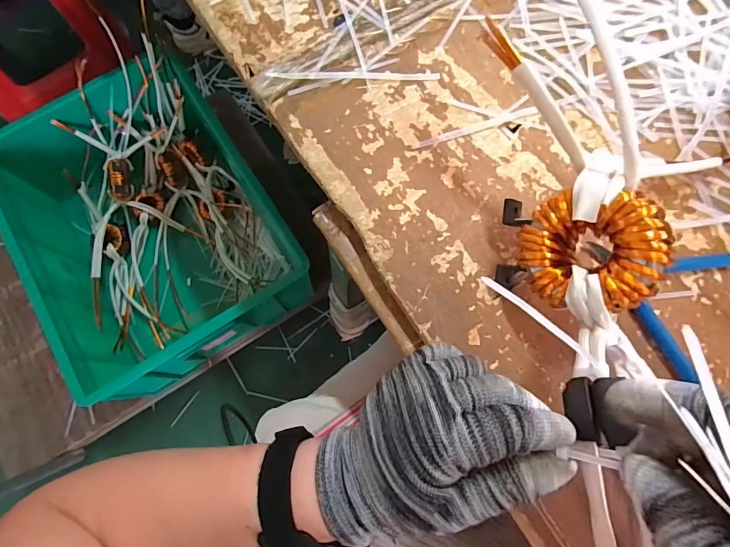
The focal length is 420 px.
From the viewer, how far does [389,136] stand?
339 mm

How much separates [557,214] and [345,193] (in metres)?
0.15

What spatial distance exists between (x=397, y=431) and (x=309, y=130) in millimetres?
237

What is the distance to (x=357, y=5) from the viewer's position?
359 millimetres

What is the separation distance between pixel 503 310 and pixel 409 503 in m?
0.15

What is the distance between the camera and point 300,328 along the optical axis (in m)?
1.01

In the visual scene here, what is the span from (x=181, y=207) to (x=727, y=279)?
89.8 centimetres

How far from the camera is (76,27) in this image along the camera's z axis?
3.030ft

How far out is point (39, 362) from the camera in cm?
83.6

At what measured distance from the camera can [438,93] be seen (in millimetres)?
352

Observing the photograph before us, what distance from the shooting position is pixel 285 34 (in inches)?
13.85

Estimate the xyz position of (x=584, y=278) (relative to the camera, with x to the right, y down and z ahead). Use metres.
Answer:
(0.125, 0.003, 0.257)

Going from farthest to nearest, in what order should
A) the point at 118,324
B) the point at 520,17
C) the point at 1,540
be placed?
the point at 118,324
the point at 520,17
the point at 1,540

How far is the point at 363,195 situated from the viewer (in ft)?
1.07

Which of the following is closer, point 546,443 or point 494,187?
point 546,443

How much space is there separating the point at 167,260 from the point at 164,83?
0.36m

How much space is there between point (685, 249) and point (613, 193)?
122 millimetres

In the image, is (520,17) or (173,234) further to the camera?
(173,234)

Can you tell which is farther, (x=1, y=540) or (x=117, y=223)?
(x=117, y=223)

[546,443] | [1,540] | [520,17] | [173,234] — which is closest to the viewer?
[546,443]

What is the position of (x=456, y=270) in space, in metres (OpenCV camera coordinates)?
(0.066, -0.003, 0.316)

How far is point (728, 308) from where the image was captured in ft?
1.05

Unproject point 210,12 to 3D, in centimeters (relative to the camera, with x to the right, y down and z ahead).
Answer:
(-13.3, -22.4, 35.1)
